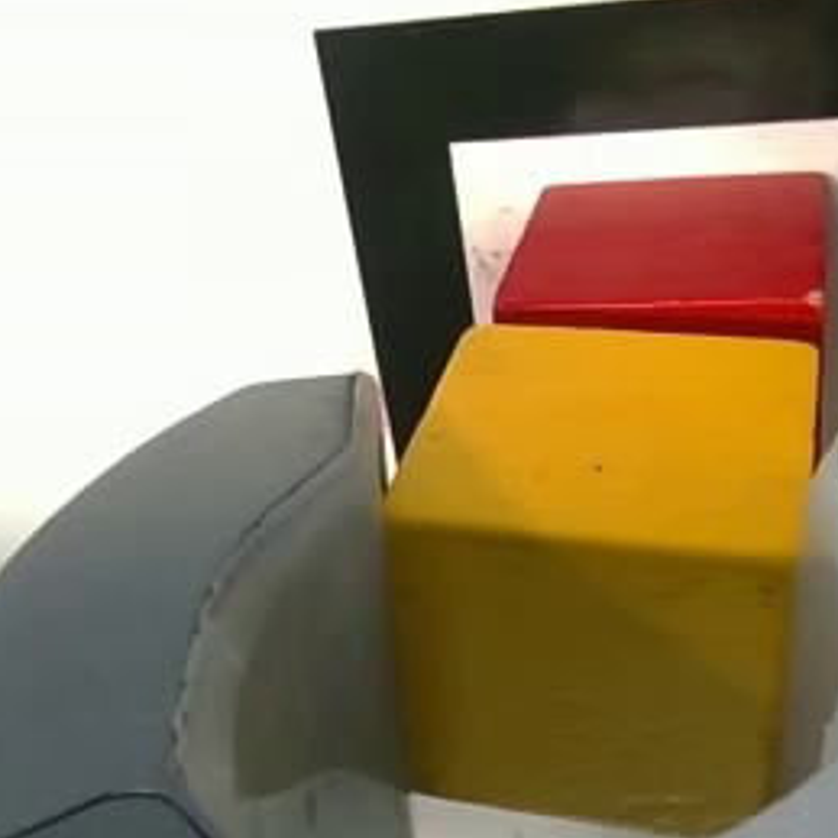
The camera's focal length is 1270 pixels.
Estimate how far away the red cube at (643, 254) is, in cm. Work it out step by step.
Actual size: about 4.0 cm
Edge pixels: (517, 250), (824, 260)
Size in pixels = sqrt((824 - 517)^2 + (260 - 250)^2) = 307 px
Distance = focal length * actual size / size in pixels = 1270 * 4.0 / 307 = 16.5 cm
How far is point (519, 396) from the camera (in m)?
0.133
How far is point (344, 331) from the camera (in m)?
0.215
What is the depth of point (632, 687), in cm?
11.8
